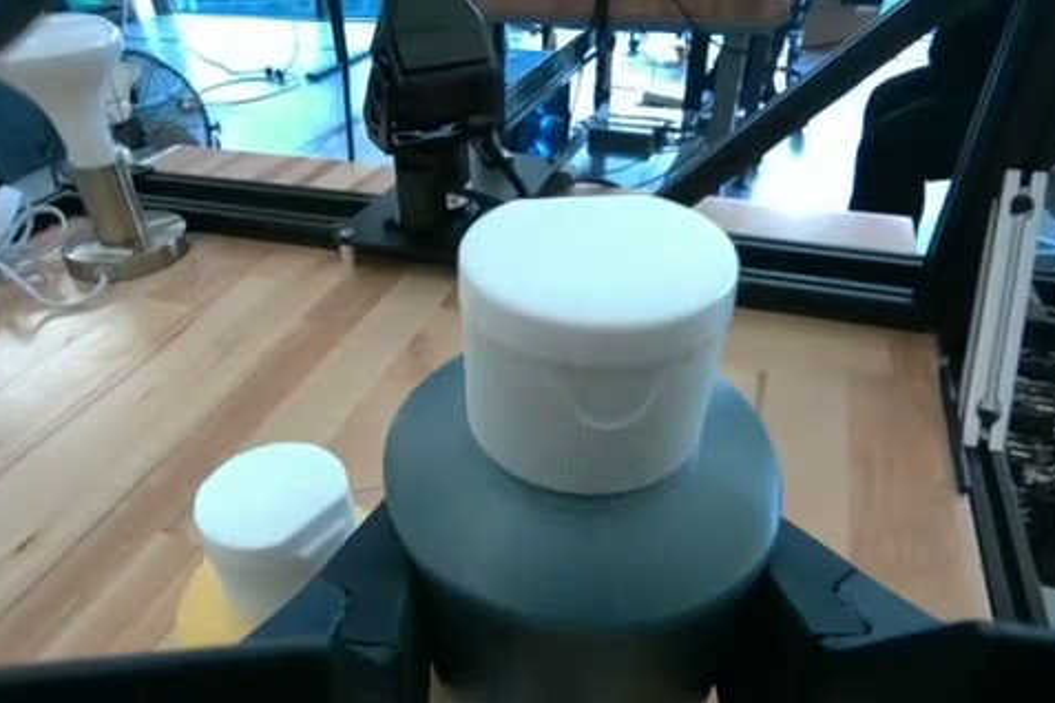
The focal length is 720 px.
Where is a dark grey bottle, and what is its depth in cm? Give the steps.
Location: (587, 586)
Endpoints: (423, 575), (755, 575)
Apparent span = 755 - 423 = 332 px
Physical span ~ 3.4 cm
Distance = focal length * physical span / apparent span = 720 * 3.4 / 332 = 7.4 cm
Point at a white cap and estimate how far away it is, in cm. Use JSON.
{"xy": [598, 288], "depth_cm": 6.5}
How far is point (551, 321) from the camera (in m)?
0.062
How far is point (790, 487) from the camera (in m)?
0.360
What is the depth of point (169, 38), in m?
4.140
